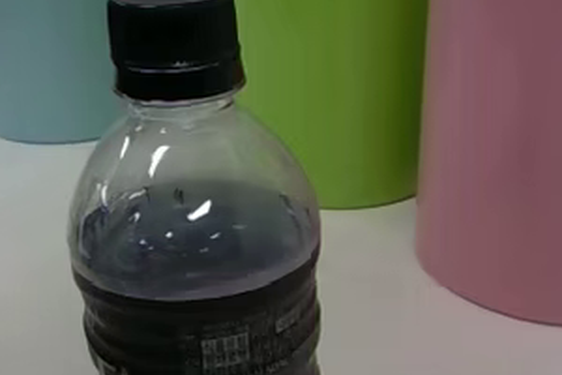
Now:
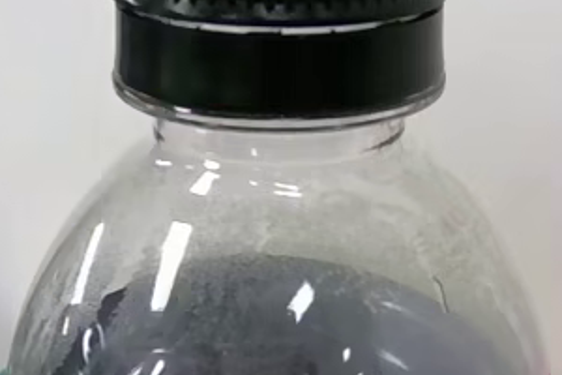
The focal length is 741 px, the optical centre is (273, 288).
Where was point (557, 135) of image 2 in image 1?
out of view
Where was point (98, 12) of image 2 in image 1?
out of view
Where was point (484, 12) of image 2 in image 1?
out of view
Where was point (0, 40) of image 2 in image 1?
out of view
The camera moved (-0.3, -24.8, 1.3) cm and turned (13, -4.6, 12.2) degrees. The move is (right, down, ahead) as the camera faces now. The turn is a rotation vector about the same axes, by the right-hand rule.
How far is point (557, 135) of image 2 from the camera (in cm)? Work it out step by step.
In image 1: out of view, so can't triangulate
Depth ≈ 38.8 cm
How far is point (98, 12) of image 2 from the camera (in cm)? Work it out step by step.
In image 1: out of view, so can't triangulate
Depth ≈ 60.7 cm
